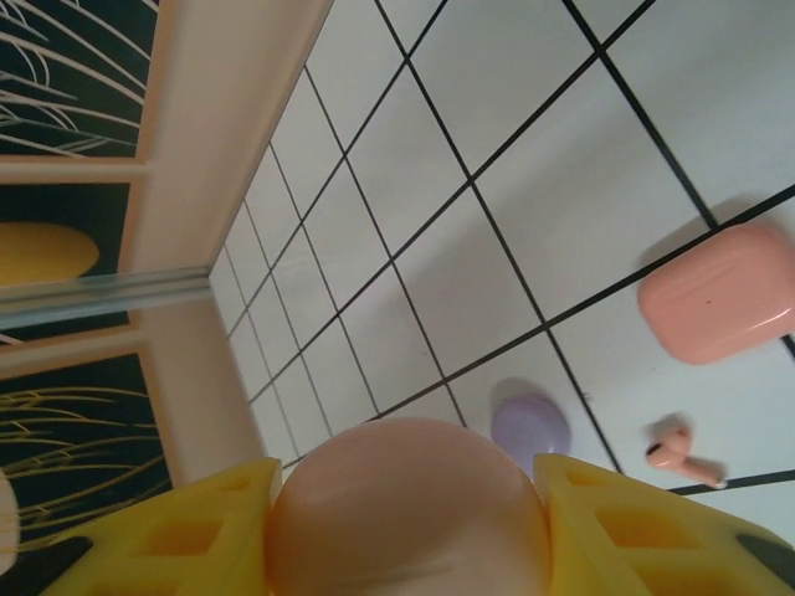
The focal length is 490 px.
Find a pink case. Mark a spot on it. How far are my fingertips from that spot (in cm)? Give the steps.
Where the fingertips would meet: at (408, 484), depth ≈ 9.3 cm
Pink case: at (722, 298), depth ≈ 18.8 cm
Ahead = object depth - fingertip depth = 18.8 - 9.3 = 9.5 cm
Right of the fingertips ≈ 12.4 cm
Down from the fingertips ≈ -3.6 cm
Straight-line distance = sqrt(ahead^2 + right^2 + down^2) = sqrt(9.5^2 + 12.4^2 + (-3.6)^2) = 16.0 cm
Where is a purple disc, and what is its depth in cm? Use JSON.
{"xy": [528, 425], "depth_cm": 27.5}
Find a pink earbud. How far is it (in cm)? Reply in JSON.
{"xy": [668, 453], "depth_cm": 22.3}
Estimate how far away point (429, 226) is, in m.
0.340
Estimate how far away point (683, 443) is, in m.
0.222
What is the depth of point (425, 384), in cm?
37.2
